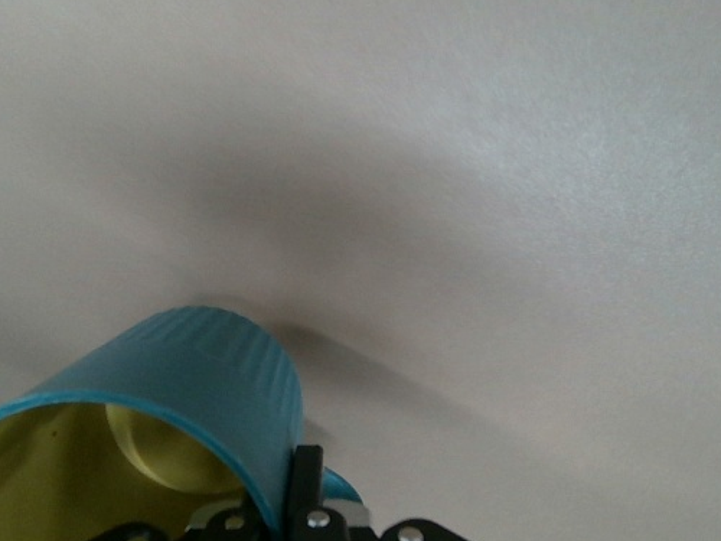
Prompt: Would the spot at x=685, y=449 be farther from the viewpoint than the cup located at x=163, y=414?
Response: yes

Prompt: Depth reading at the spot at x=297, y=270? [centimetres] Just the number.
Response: 21.4

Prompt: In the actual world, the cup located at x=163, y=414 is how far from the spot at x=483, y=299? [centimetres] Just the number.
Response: 12.9

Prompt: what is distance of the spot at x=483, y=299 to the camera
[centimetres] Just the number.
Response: 20.9

